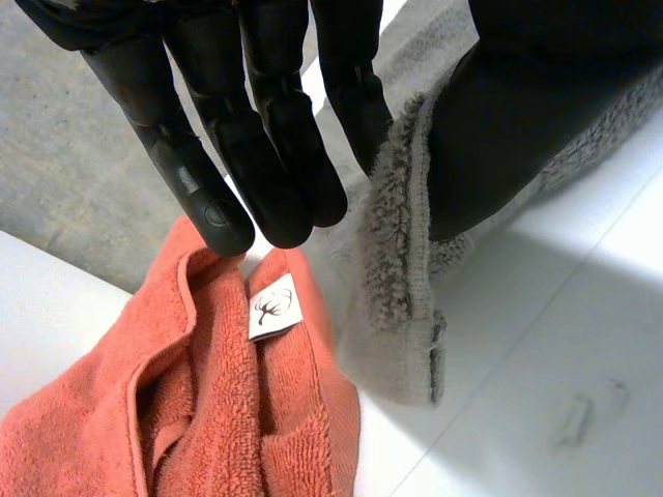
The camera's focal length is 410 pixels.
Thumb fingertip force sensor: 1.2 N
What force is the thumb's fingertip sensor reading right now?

1.2 N

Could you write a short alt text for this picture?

A black robotic hand holds the edge of a grey cloth beside a crumpled orange one on a white surface.

camera-to-surface at <85, 135> minus camera-to-surface at <112, 356> (inches)?

9.6

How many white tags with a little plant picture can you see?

Just one

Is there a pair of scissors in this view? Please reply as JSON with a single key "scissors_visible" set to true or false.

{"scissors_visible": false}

Please tell me the depth of the white label @ <275, 307> as seen from the camera. I need it in inches.

9.8

